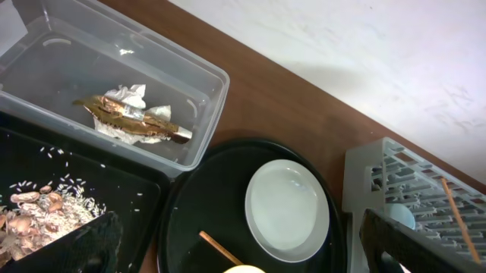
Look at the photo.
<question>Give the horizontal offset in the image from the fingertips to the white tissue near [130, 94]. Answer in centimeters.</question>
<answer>Left by 17.7 centimeters</answer>
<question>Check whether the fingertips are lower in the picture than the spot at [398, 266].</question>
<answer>No</answer>
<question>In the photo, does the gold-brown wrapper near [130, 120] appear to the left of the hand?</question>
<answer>Yes</answer>
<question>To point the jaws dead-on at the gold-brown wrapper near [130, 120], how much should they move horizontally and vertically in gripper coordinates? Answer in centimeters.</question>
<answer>Left by 17.3 centimeters / down by 6.8 centimeters</answer>
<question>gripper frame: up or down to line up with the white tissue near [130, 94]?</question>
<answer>Down</answer>
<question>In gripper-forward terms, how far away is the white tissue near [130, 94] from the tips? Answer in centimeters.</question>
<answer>Around 30.3 centimeters</answer>
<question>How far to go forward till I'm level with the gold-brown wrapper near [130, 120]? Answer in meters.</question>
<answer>Around 0.274 meters</answer>
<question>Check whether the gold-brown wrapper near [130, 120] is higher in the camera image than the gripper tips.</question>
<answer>Yes</answer>
